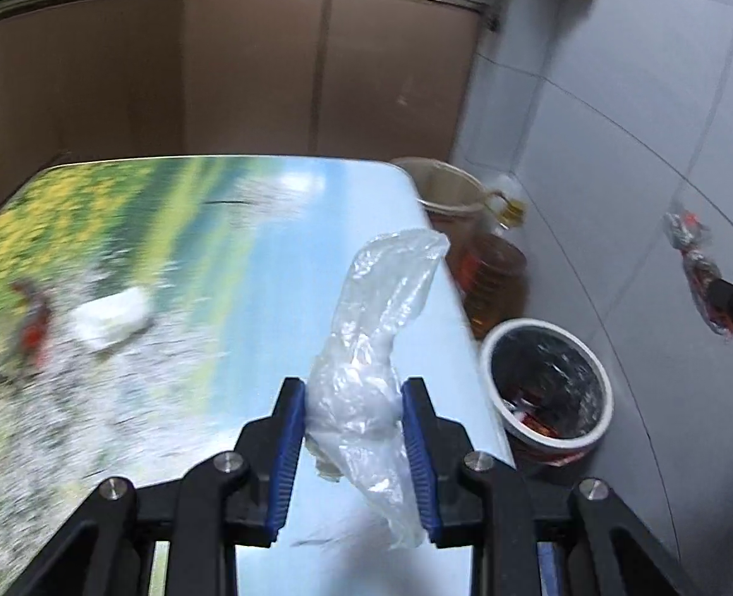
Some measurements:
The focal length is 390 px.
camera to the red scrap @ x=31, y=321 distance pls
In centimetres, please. 22.1 centimetres
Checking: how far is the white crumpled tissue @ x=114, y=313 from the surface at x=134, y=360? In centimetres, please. 4.2 centimetres
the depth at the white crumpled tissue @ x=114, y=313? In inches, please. 10.0 inches
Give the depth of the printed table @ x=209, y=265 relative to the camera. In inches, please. 13.1 inches
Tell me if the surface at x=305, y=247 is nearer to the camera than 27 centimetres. no
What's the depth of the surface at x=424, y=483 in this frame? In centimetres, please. 8.2 centimetres
